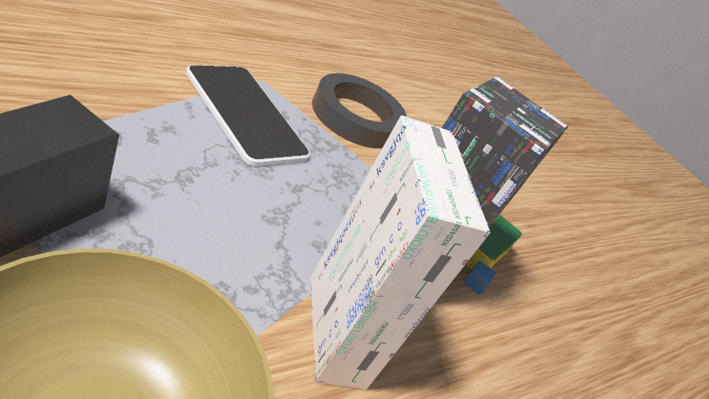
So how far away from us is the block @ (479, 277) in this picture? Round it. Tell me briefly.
Measured from the camera, the block @ (479, 277) is 53 centimeters away.
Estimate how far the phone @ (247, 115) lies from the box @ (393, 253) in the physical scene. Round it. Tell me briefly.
The real-world distance between the box @ (393, 253) and the phone @ (247, 115) is approximately 31 centimeters.
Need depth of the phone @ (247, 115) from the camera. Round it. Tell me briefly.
The estimated depth of the phone @ (247, 115) from the camera is 58 centimeters.
